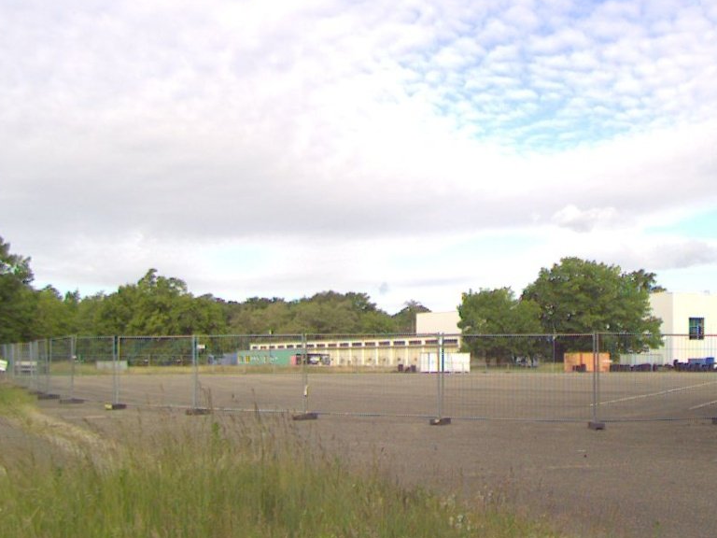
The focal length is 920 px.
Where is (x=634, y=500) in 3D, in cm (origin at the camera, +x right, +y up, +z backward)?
(292, -234, -942)

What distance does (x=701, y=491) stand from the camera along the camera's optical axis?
32.3 feet

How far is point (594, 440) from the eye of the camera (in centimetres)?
1575

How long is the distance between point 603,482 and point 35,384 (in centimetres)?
2900

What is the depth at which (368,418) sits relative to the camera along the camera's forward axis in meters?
20.5

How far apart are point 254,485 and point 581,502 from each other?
13.3ft

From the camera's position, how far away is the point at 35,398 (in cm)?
2879

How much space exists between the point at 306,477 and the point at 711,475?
19.0 ft

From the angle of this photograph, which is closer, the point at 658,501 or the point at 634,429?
the point at 658,501

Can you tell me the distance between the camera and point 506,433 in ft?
55.8

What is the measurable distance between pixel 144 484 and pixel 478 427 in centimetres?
1250

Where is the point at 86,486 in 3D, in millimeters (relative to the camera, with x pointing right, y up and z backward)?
(-1840, -1424, -6298)

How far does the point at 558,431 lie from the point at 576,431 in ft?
1.13

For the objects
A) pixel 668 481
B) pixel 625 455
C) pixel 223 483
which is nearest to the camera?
pixel 223 483

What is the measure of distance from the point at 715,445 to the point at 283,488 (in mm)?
10367

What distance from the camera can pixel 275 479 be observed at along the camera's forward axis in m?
8.34

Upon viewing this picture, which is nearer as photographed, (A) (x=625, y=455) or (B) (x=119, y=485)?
(B) (x=119, y=485)

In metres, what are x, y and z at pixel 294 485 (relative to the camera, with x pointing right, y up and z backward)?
(-0.51, -1.71, -7.47)

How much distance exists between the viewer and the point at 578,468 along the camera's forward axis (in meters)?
12.0

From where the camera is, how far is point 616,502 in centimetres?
939

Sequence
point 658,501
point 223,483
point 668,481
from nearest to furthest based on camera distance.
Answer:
point 223,483
point 658,501
point 668,481

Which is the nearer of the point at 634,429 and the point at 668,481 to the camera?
the point at 668,481

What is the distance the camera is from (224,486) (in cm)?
687
